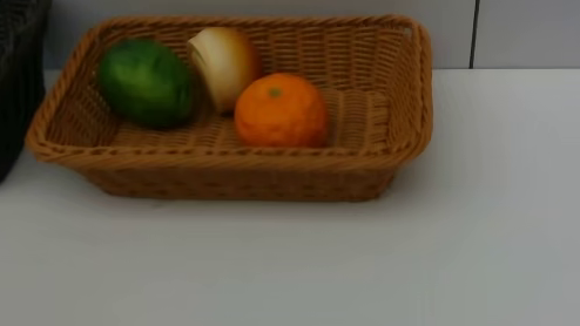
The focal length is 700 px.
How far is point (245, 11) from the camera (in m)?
0.64
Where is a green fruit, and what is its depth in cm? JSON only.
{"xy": [146, 82], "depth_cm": 56.8}
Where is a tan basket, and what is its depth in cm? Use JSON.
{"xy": [396, 100], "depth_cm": 59.3}
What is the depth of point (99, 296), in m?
0.49
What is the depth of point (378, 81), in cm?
62.5
